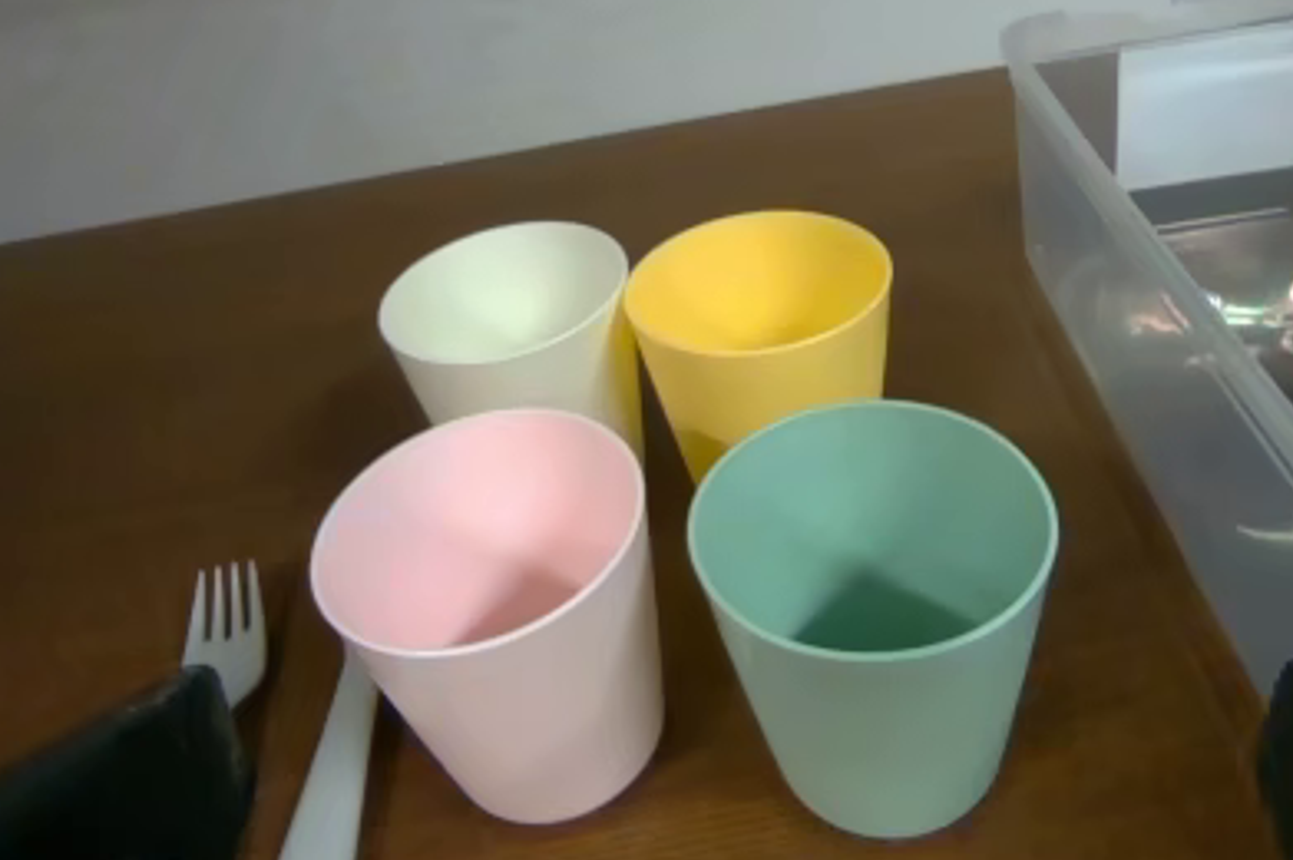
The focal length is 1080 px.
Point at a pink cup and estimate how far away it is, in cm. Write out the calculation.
Pixel: (484, 537)
Opposite edges: (467, 417), (504, 819)
Apparent size = sqrt((504 - 467)^2 + (819 - 417)^2) = 404 px
Real size: about 9.9 cm
Distance from the camera = focal length * real size / apparent size = 1080 * 9.9 / 404 = 26.5 cm
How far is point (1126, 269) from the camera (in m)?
0.303
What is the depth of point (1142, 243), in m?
0.285
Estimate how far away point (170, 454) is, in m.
0.417
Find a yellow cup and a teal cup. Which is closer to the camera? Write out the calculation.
Yellow cup: at (765, 286), depth: about 34.6 cm
Teal cup: at (874, 507), depth: about 26.8 cm
Depths: 26.8 < 34.6
Answer: teal cup
